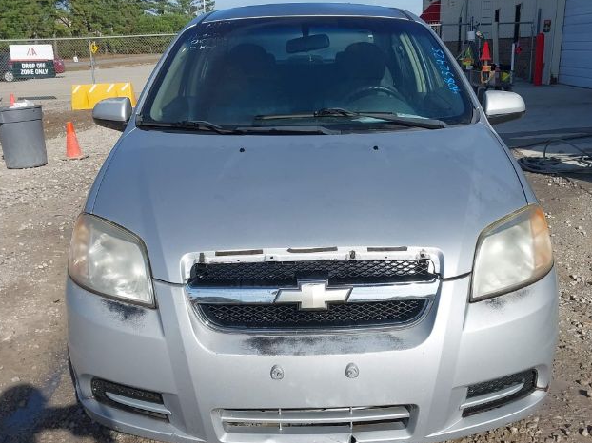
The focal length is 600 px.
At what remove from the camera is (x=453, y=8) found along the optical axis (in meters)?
32.8

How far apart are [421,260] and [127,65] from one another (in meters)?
37.2

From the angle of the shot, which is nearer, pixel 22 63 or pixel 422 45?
pixel 422 45

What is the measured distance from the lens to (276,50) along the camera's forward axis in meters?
3.38

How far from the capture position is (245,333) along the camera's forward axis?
198 cm

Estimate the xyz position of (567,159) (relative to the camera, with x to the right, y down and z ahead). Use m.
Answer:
(3.48, -0.80, 7.61)

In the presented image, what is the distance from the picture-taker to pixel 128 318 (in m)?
2.04

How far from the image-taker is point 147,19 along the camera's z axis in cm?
6617

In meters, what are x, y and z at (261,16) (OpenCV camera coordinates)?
(-0.20, -1.21, 3.57)

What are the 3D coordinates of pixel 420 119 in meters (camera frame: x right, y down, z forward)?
(0.60, -0.49, 2.90)

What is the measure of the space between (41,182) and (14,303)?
4.09 meters

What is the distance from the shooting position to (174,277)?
2012mm

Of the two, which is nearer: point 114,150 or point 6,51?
point 114,150

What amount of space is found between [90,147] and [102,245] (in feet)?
29.6

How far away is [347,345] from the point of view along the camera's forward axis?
1.93m

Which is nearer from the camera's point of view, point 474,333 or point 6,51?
point 474,333

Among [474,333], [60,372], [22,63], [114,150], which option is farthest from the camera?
[22,63]

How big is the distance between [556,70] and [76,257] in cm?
1707

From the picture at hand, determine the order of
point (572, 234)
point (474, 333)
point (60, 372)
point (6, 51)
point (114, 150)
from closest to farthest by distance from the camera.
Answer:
point (474, 333), point (114, 150), point (60, 372), point (572, 234), point (6, 51)

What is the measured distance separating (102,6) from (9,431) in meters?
65.6

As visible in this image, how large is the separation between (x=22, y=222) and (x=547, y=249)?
17.5 ft

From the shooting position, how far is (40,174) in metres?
8.47

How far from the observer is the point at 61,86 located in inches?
998
